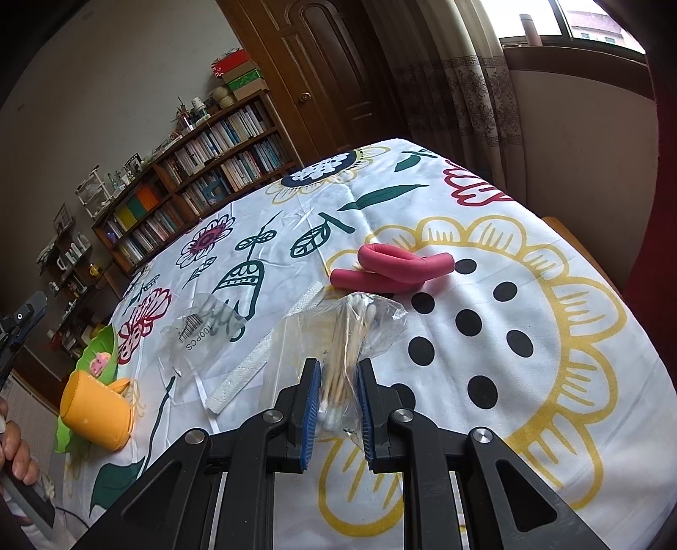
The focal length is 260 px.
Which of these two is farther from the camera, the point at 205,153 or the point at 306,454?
the point at 205,153

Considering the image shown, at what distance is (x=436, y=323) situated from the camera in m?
0.16

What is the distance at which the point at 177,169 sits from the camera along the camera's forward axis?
128.8 centimetres

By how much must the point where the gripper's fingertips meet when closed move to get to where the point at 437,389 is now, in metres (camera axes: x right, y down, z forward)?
(0.053, 0.015, 0.004)

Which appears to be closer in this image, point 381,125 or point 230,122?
point 230,122

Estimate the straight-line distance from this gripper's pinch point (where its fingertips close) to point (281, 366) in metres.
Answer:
0.04

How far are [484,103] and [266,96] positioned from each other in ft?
3.73

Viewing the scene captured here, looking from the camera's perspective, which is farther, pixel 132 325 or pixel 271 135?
pixel 271 135

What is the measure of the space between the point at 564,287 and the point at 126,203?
86.07 inches

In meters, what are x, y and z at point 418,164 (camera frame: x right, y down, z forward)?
(0.113, -0.195, 0.333)

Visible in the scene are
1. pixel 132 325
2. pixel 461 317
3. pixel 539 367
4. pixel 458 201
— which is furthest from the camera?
pixel 132 325

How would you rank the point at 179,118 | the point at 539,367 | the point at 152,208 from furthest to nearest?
the point at 152,208, the point at 179,118, the point at 539,367

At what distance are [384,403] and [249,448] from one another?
0.05 meters

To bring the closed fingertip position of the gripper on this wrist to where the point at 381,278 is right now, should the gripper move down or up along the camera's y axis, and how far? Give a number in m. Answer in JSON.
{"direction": "up", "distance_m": 0.051}

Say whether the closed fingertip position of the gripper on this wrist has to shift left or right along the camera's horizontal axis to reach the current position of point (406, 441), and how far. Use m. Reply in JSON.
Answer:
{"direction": "right", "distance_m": 0.019}

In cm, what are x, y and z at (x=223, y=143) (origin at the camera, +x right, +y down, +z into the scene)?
(-71.6, -94.6, 126.8)

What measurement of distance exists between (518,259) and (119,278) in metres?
2.36

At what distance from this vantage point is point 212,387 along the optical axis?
0.19 metres

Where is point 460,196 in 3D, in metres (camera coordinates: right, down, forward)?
(0.130, -0.110, 0.245)

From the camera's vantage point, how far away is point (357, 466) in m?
0.12

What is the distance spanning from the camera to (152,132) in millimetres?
1143

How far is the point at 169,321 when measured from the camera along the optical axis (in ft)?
0.97

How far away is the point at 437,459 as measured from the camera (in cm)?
5.7

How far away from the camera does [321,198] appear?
35.5 centimetres

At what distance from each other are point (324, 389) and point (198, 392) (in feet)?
0.49

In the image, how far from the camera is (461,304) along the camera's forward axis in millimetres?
161

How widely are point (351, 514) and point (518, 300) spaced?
165 mm
